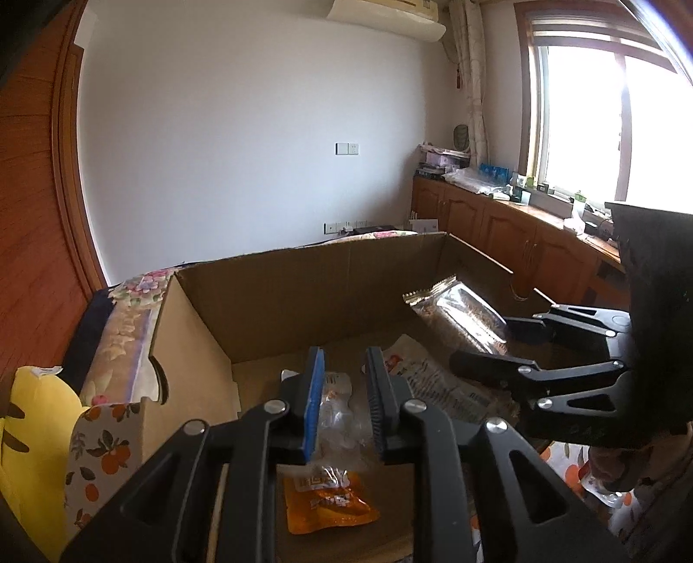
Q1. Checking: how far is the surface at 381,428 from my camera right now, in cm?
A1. Approximately 7.1 centimetres.

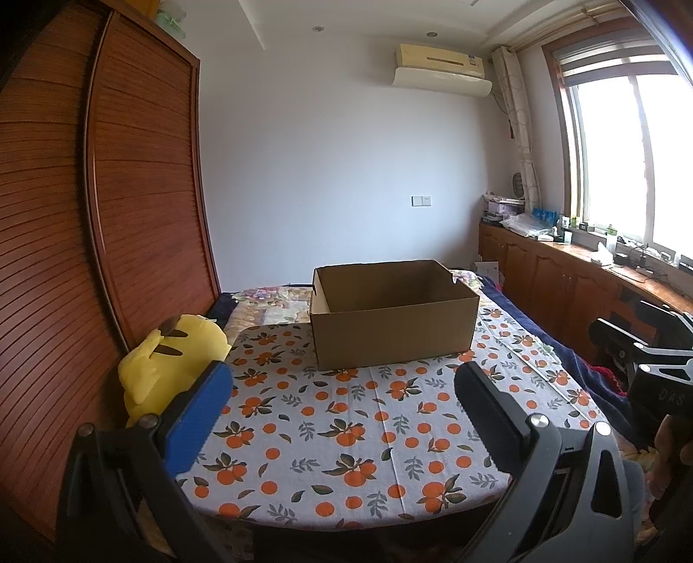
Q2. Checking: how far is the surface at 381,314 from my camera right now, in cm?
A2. Approximately 42.6 centimetres.

